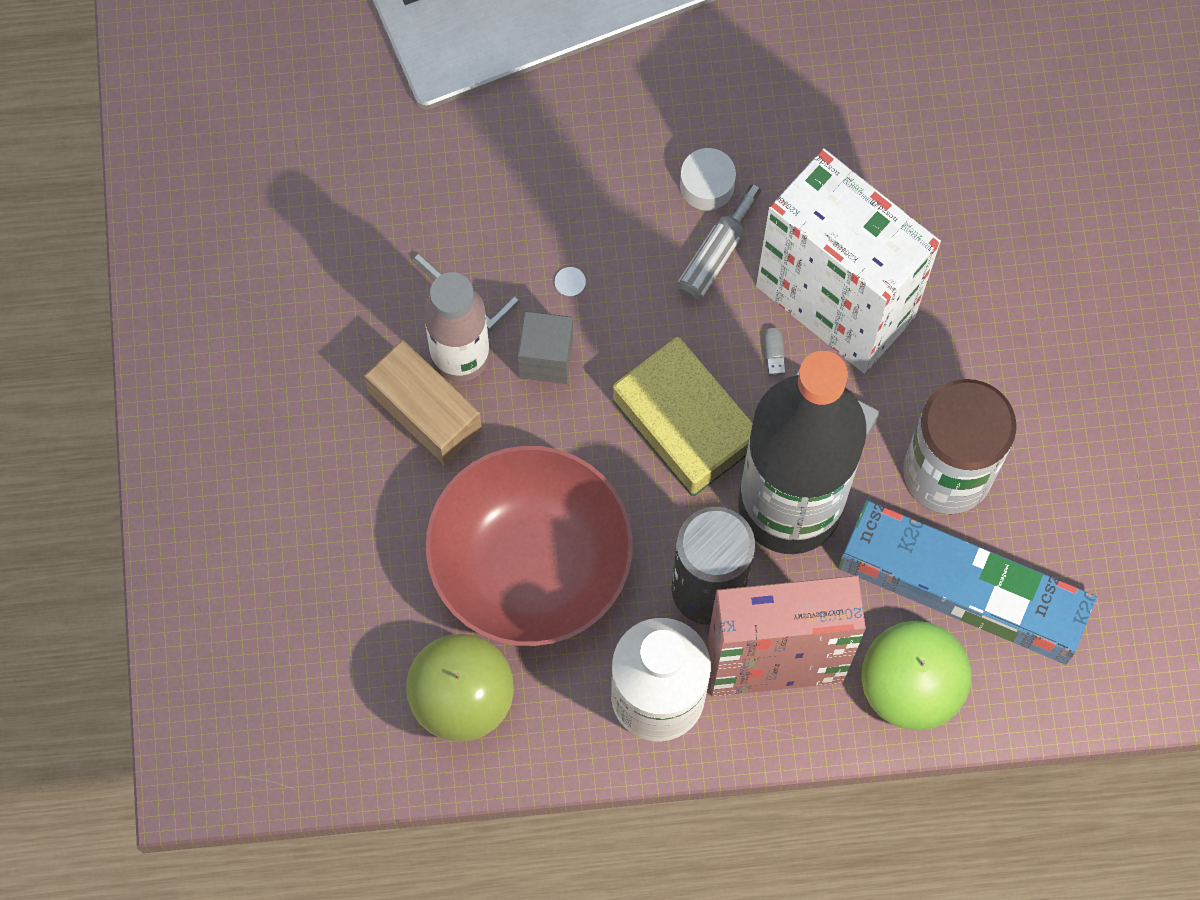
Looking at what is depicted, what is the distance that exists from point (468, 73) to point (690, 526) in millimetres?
439

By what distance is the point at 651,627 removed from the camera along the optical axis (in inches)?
74.13

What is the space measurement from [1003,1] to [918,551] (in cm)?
45.9

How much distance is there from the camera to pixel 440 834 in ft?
8.411

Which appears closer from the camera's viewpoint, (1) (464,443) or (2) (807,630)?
(2) (807,630)

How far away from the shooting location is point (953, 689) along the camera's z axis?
1.920m

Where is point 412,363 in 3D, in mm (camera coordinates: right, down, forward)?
(-136, -63, 2008)

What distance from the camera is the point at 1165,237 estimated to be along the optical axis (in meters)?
2.083

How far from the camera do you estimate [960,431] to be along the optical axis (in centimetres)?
191.1

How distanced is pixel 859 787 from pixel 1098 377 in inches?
25.79

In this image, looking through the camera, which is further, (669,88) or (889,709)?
(669,88)

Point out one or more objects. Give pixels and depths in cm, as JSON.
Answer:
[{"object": "block", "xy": [423, 402], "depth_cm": 199.9}, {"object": "screwdriver", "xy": [716, 249], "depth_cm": 205.7}]

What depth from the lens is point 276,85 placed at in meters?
2.117

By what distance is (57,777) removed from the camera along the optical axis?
2.578m

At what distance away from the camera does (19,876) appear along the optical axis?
255.1cm

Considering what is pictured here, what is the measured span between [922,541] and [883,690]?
118 millimetres

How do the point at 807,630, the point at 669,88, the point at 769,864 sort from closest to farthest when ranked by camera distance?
the point at 807,630
the point at 669,88
the point at 769,864

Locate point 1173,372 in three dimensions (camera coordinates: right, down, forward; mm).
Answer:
(425, -57, 2052)
